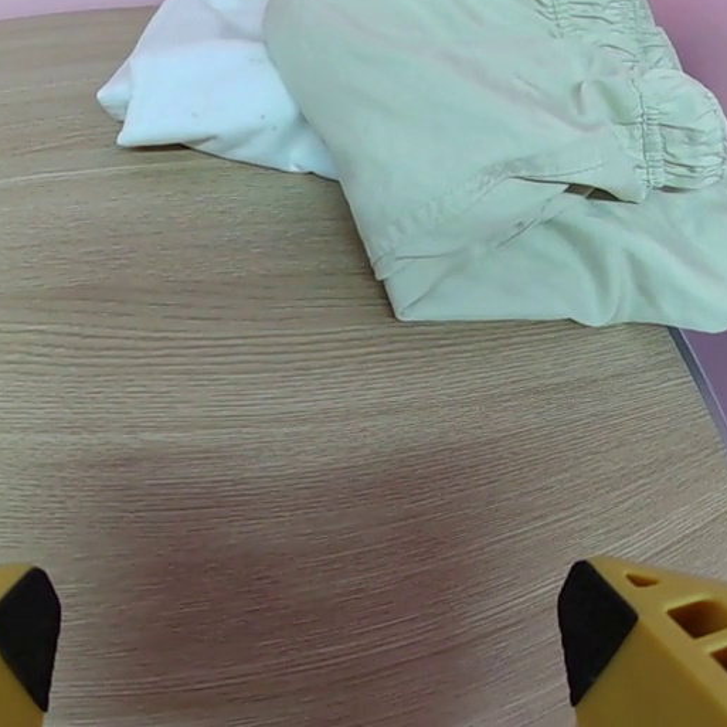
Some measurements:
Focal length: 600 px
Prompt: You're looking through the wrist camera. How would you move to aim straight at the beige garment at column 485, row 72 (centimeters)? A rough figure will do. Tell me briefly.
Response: The offset is 7 centimetres to the right and 7 centimetres up.

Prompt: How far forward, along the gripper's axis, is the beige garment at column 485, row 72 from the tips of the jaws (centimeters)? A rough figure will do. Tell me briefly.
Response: 17 centimetres ahead.

